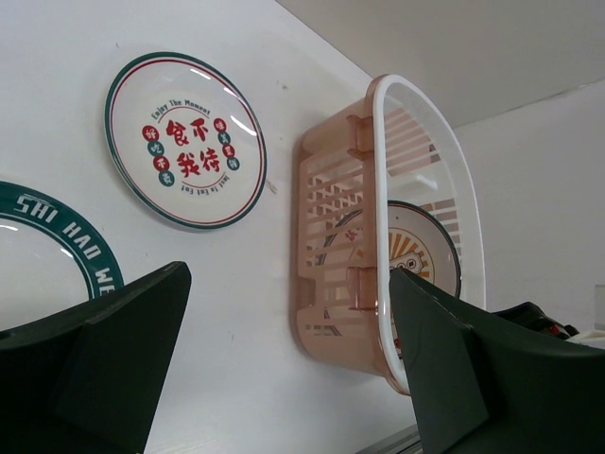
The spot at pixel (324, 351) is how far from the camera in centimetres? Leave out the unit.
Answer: 46.1
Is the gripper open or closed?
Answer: The gripper is open, with its two black fingers spread apart.
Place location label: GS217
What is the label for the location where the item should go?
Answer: The location label is GS217.
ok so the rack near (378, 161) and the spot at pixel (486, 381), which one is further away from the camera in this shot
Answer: rack near (378, 161)
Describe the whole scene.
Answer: A pinkish plastic basket with a white rim lies on its side on a white surface, with a plate showing an orange sunburst design inside it. To its left are a plate with a green and red rim and Chinese characters, and part of another plate with a wide dark green rim. Two black gripper fingers reach in from the bottom of the view.
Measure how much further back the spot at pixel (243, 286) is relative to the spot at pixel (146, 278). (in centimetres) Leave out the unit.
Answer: 33.1
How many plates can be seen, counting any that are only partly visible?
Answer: Three plates can be seen.
